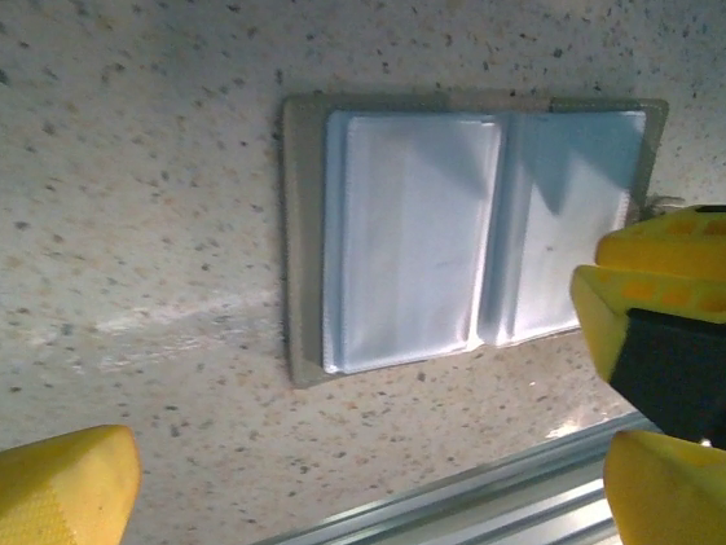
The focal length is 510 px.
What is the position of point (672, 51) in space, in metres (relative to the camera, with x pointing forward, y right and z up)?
(0.202, 0.125, 0.090)

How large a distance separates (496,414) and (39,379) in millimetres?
190

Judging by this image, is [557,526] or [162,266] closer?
[162,266]

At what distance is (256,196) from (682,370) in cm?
14.3

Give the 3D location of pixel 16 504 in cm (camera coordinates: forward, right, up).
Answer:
(6.4, -4.5, -3.0)

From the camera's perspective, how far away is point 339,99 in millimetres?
161

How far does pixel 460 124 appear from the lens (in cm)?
17.0

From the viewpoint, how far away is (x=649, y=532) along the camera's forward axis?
0.263 feet

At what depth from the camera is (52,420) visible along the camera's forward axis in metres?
0.167

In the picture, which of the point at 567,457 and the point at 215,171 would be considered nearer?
the point at 215,171

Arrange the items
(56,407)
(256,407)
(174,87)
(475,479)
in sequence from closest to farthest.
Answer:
(174,87) < (56,407) < (256,407) < (475,479)

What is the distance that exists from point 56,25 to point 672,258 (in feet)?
0.689

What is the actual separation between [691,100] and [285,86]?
17.6cm

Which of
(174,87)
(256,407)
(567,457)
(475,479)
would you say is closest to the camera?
(174,87)

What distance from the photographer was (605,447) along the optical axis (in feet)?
0.960

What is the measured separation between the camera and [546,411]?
254mm

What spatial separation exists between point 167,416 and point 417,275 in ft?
0.341

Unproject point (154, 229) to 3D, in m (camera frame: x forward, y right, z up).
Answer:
(0.156, -0.065, 0.013)

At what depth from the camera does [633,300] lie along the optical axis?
0.166 meters

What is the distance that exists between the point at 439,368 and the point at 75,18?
17.7 centimetres

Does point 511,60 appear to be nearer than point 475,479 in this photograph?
Yes

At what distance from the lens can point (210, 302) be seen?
17.1cm

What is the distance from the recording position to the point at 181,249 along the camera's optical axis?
161mm
